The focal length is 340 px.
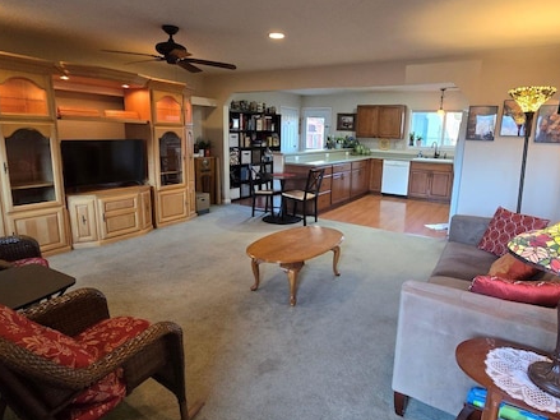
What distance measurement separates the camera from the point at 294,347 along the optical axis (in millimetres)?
2292

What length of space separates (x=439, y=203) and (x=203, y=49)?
5.32m

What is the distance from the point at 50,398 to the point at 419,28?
3.56 meters

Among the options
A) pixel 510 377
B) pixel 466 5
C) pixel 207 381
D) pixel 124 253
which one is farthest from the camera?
pixel 124 253

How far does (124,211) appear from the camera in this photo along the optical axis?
15.1 feet

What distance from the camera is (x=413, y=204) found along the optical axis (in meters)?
6.67

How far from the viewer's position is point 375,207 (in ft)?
21.2

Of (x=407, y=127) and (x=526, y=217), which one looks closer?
(x=526, y=217)

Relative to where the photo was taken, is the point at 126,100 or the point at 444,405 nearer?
the point at 444,405

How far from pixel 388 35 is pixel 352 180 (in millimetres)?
3950

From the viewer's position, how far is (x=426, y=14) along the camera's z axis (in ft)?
8.69

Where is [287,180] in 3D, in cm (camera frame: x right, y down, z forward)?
(17, -52, 598)

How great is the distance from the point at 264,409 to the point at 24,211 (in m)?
3.43

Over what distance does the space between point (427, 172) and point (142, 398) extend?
661cm

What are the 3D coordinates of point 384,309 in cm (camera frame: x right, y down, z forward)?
(87, 81, 274)

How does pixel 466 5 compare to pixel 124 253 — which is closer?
pixel 466 5

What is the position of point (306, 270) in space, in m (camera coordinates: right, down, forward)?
(0.30, 0.62, 3.57)

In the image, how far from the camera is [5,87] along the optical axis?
3665 millimetres

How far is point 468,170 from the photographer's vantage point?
13.0 feet

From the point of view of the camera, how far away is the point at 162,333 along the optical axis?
152 centimetres

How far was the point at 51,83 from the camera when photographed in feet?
12.6

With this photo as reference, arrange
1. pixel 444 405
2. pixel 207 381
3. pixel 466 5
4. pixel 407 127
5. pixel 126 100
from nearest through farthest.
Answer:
pixel 444 405
pixel 207 381
pixel 466 5
pixel 126 100
pixel 407 127

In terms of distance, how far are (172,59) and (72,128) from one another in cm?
203
